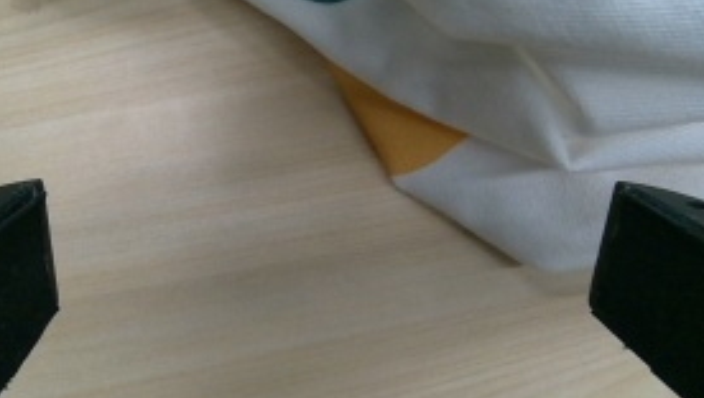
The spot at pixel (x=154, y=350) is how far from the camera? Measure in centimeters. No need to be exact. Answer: 15 centimeters
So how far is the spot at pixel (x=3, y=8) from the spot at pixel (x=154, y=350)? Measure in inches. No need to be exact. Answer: 5 inches
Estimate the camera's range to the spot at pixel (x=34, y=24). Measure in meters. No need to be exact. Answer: 0.17 meters
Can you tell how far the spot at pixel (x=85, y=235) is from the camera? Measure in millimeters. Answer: 152 millimeters
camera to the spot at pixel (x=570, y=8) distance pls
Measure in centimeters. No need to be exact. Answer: 9 centimeters
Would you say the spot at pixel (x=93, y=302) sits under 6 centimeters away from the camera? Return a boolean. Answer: false
